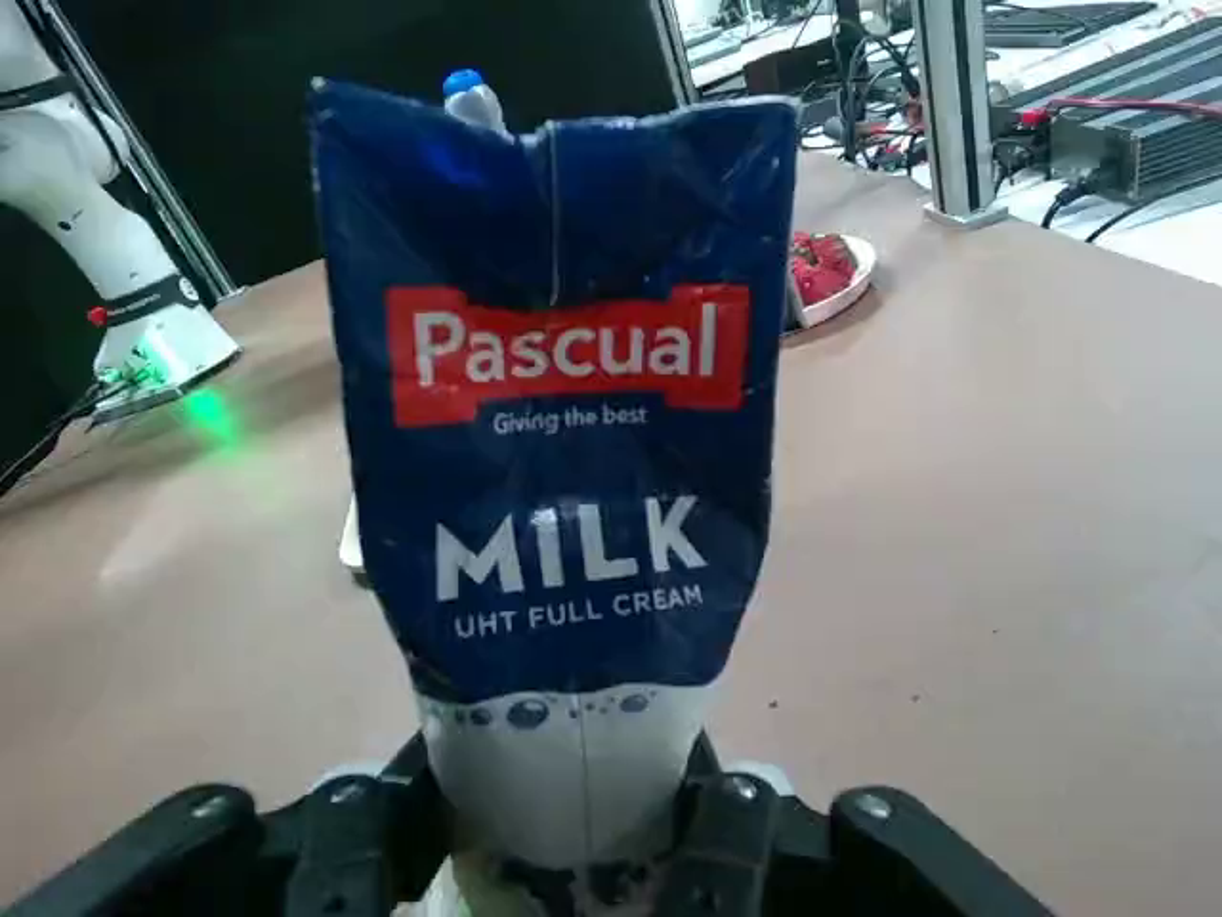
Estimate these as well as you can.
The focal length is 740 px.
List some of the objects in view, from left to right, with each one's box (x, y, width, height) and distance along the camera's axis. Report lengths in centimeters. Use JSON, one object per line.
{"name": "white bowl", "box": [338, 497, 27, 78], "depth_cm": 51.2}
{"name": "red strawberry", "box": [790, 233, 65, 73], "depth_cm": 60.6}
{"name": "white bowl", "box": [802, 235, 74, 92], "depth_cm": 62.7}
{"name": "black metal power supply", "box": [991, 19, 231, 184], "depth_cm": 57.6}

